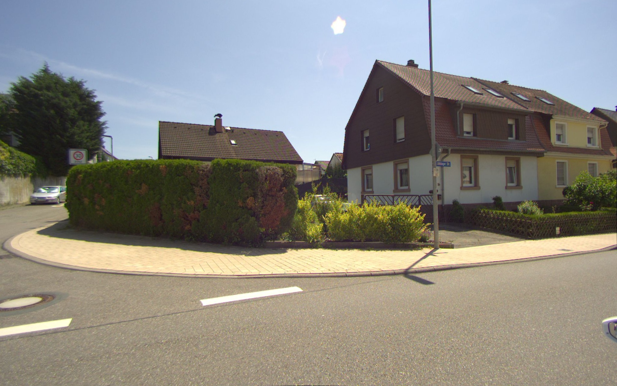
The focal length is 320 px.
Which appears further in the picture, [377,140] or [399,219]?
[377,140]

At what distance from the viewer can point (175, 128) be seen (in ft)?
95.7

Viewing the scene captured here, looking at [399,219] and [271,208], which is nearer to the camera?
[271,208]

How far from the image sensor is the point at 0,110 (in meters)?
28.4

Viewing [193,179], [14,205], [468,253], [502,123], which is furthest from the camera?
[14,205]

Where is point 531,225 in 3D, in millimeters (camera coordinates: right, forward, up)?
(8550, 12283, -1134)

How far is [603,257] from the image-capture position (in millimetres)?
8370

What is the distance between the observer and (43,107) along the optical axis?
28084 millimetres

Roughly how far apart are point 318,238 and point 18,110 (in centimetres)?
3336

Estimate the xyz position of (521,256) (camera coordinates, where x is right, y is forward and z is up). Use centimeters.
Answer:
(544, 819, -151)

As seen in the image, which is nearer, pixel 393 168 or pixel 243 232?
pixel 243 232

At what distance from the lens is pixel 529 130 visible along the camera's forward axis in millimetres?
19577

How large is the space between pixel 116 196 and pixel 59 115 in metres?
27.0

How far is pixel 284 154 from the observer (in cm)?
3085

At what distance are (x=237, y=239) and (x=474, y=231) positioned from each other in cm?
981

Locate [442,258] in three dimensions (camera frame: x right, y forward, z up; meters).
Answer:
(3.07, 7.40, -1.42)

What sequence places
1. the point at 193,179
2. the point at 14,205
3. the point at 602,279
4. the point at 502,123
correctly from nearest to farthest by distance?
1. the point at 602,279
2. the point at 193,179
3. the point at 502,123
4. the point at 14,205

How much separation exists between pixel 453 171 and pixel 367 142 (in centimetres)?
624

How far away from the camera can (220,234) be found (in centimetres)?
900

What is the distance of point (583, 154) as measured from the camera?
21.2 metres

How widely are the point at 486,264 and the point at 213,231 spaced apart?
7001mm

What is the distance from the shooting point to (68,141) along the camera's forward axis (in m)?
29.5

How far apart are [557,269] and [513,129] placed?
589 inches
